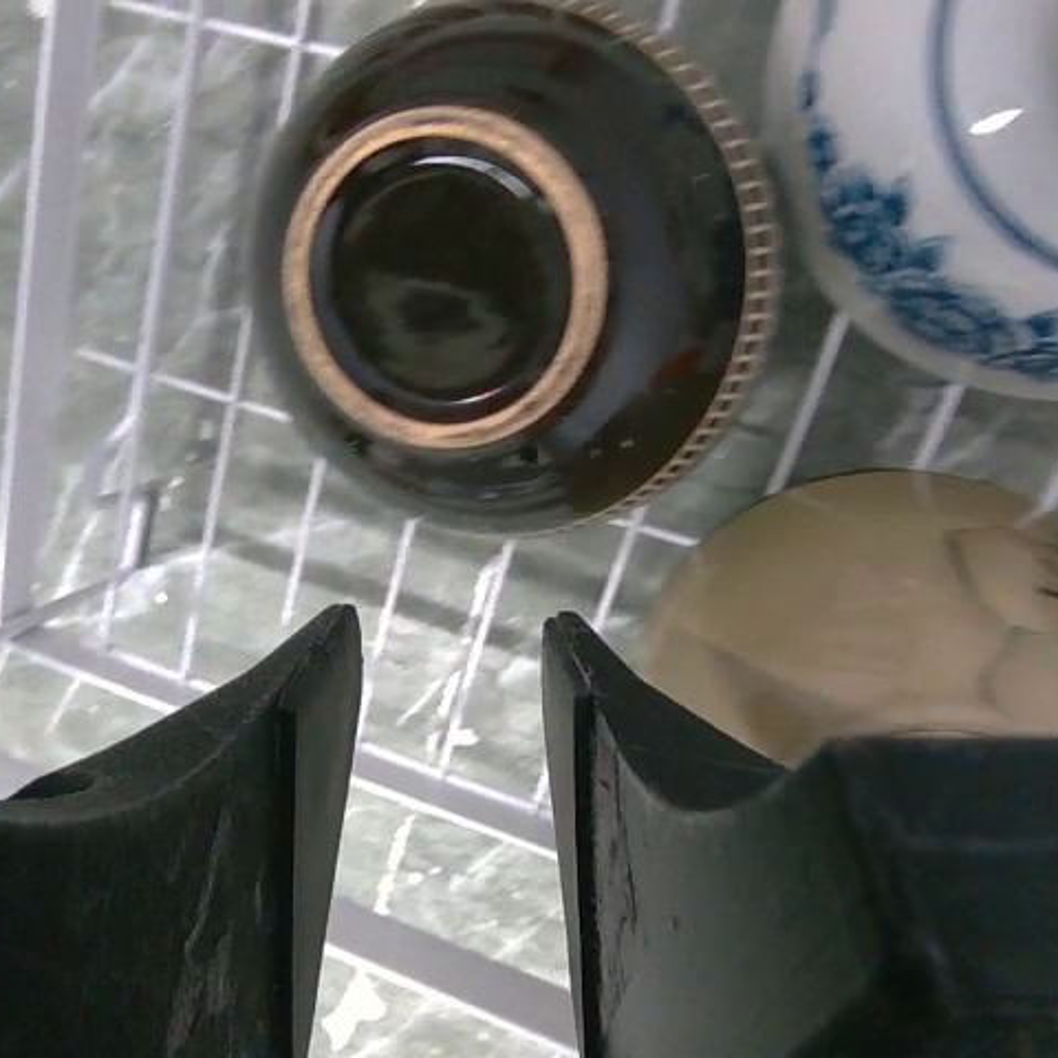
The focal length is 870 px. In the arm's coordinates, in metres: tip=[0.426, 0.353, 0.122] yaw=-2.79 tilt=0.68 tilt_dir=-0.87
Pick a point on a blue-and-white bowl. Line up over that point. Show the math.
Blue-and-white bowl: pixel (975, 148)
Where the gripper would land: (573, 492)
Offset right in the picture ≈ 0.075 m
Offset up in the picture ≈ 0.077 m
Picture right, in the arm's axes = (cos(yaw), sin(yaw)) = (cos(-2.79), sin(-2.79)) = (-0.939, -0.344)
Picture up, in the arm's axes = (-sin(yaw), cos(yaw)) = (0.344, -0.939)
Move = offset right * picture right + offset up * picture up = 0.075 * (-0.939, -0.344) + 0.077 * (0.344, -0.939) = (-0.044, -0.098) m
New position = tip + move = (0.426, 0.353) + (-0.044, -0.098) = (0.382, 0.255) m
Distance to move = sqrt((-0.044)^2 + (-0.098)^2) = 0.107 m
Already lined up (within 0.02 m)? 0.107 >= 0.02, so no
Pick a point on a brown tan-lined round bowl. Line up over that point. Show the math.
Brown tan-lined round bowl: pixel (519, 254)
Where the gripper would land: (573, 492)
Offset right in the picture ≈ 0.008 m (measured in the arm's xy plane; from this camera angle, the point appears left of the landing spot)
Offset up in the picture ≈ 0.061 m
Picture right, in the arm's axes = (cos(yaw), sin(yaw)) = (cos(-2.79), sin(-2.79)) = (-0.939, -0.344)
Picture up, in the arm's axes = (-sin(yaw), cos(yaw)) = (0.344, -0.939)
Move = offset right * picture right + offset up * picture up = 0.008 * (-0.939, -0.344) + 0.061 * (0.344, -0.939) = (0.013, -0.060) m
New position = tip + move = (0.426, 0.353) + (0.013, -0.060) = (0.439, 0.293) m
Distance to move = sqrt(0.013^2 + (-0.060)^2) = 0.061 m
Already lined up (within 0.02 m)? 0.061 >= 0.02, so no
